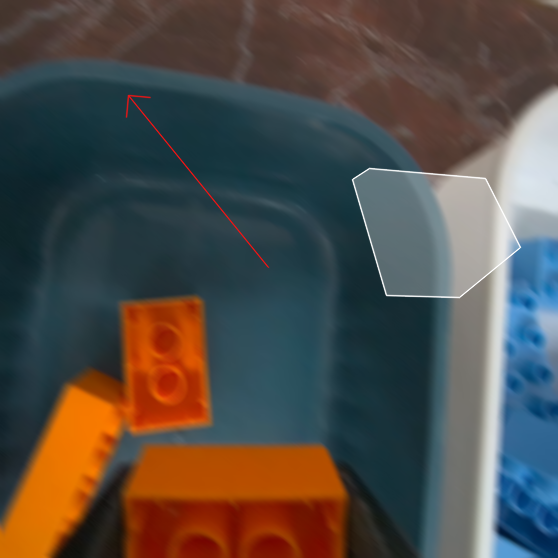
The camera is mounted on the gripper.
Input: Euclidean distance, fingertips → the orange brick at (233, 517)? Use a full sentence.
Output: The orange brick at (233, 517) lies roughly 2.0 cm from the fingertips.
